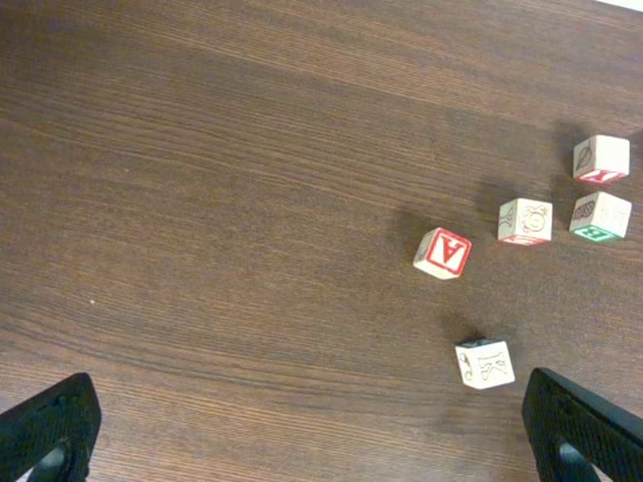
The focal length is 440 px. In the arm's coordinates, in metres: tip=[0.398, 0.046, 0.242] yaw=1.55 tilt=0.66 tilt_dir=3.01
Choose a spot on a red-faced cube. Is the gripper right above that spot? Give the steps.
Red-faced cube: at (442, 252)
Spot straight below the gripper: (284, 348)
Offset right in the picture ≈ 0.119 m
Offset up in the picture ≈ 0.074 m
Picture right, in the arm's axes = (cos(yaw), sin(yaw)) = (cos(1.55), sin(1.55)) = (0.021, 1.000)
Picture up, in the arm's axes = (-sin(yaw), cos(yaw)) = (-1.000, 0.021)
Move = offset right × picture right + offset up × picture up = 0.119 × (0.021, 1.000) + 0.074 × (-1.000, 0.021) = (-0.072, 0.121) m
New position = tip + move = (0.398, 0.046) + (-0.072, 0.121) = (0.326, 0.167) m
Distance to move = √((-0.072)² + 0.121²) = 0.141 m
Lined up (within 0.02 m)? 0.141 ≥ 0.02, so no
